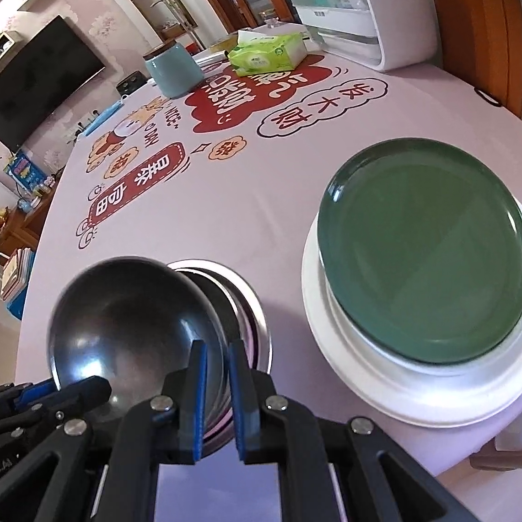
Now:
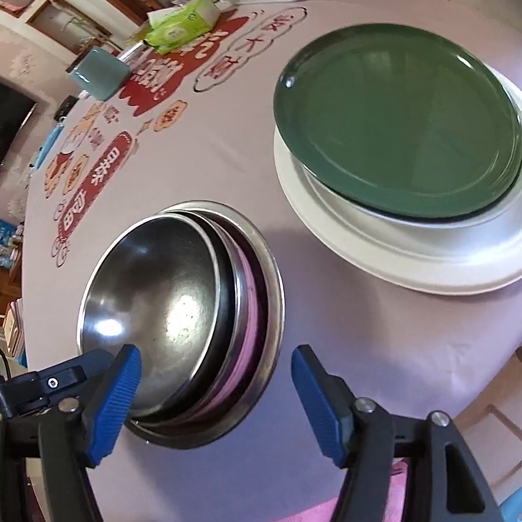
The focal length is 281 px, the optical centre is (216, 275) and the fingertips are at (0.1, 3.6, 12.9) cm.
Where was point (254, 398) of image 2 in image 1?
[214, 448]
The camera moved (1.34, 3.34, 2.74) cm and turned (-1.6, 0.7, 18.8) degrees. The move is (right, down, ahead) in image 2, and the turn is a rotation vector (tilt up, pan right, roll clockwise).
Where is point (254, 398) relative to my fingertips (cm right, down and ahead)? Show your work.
Same point in image 1: (214, 448)
Lens distortion: too large to triangulate
Estimated depth: about 11.4 cm
Right of the camera: about 1.7 cm
Down from the camera: about 5.4 cm
Offset = (right, down, depth) - fingertips = (1.7, 5.4, 11.4) - (0.1, 3.6, 12.9) = (1.6, 1.8, -1.5) cm
Between the fingers? maybe
